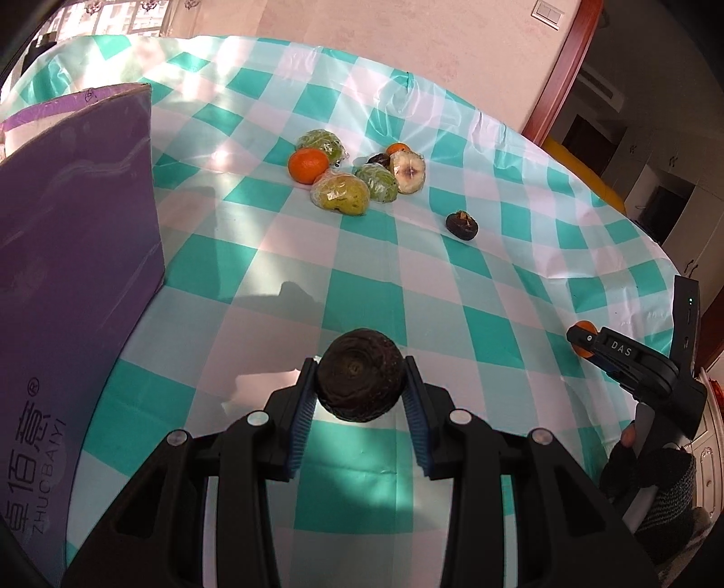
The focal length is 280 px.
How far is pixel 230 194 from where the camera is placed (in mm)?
234

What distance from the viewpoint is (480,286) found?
0.259 meters

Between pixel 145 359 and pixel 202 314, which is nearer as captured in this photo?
pixel 145 359

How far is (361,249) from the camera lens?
0.235m

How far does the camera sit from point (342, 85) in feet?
1.075

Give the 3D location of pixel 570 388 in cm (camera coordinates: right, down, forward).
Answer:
(20.3, 8.9, 20.3)

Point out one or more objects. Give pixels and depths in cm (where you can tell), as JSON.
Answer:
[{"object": "small orange", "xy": [398, 148], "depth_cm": 35.2}, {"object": "purple cardboard box", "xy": [73, 253]}, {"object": "wrapped pale cut fruit", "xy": [408, 171], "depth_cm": 34.5}, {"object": "round table", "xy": [498, 281], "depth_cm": 28.3}, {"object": "lone dark fruit", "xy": [462, 225], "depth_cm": 31.1}, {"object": "dark brown round fruit", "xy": [360, 374], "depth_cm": 10.7}]

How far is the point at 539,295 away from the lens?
30.2 centimetres

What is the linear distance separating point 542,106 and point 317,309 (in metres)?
0.828

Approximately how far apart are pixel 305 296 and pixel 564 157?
1518 mm

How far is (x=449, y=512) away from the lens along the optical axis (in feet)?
0.353

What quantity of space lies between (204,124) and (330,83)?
20.0cm

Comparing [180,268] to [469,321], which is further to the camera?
[469,321]

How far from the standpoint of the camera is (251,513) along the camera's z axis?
4.3 cm

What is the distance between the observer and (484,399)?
16.7 cm

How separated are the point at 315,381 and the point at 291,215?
0.568 ft

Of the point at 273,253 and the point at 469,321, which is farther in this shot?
the point at 469,321

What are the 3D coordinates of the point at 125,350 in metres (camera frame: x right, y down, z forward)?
(-0.128, 0.029, 0.109)
